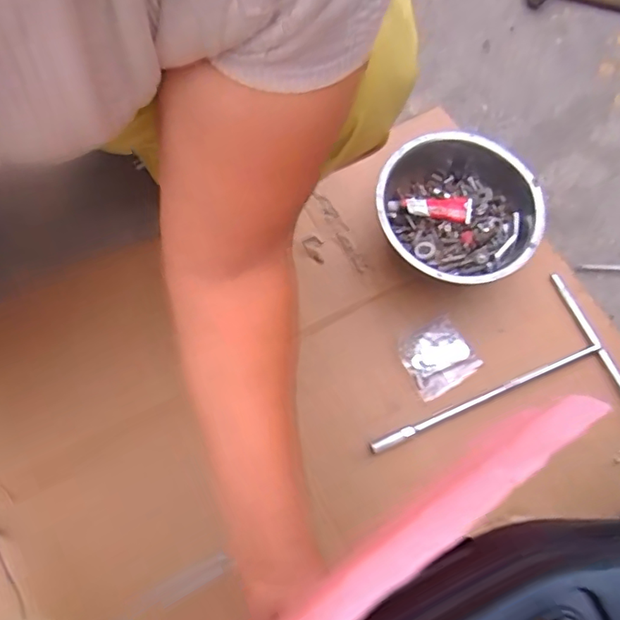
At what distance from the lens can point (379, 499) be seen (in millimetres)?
546

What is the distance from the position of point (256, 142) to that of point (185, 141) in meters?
0.041

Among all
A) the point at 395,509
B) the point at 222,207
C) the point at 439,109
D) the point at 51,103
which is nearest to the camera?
the point at 51,103

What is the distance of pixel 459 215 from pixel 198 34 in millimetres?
454

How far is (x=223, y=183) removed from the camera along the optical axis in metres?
0.278

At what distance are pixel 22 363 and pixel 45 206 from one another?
0.618 feet

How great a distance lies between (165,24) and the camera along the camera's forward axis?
0.687 ft

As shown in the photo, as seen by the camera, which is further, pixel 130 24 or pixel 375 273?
pixel 375 273

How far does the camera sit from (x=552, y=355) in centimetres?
62.8

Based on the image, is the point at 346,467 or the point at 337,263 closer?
the point at 346,467

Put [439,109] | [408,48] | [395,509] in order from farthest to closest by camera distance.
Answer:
[439,109] > [395,509] > [408,48]

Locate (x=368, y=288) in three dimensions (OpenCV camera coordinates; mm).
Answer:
(70, -26, 640)

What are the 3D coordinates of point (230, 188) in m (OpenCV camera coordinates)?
(-0.042, -0.065, 0.280)

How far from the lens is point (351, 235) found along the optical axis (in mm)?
656

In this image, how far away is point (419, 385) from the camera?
60.1 cm

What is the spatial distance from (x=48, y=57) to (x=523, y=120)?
0.656 m

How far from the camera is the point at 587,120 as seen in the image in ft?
2.394

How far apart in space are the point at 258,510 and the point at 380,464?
8.19 inches

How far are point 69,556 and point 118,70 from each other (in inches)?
20.23

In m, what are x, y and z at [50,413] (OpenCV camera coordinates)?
(-0.296, 0.118, 0.610)

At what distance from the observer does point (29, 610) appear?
52.7cm

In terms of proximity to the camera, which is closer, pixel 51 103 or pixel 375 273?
pixel 51 103

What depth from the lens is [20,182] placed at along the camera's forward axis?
623 mm
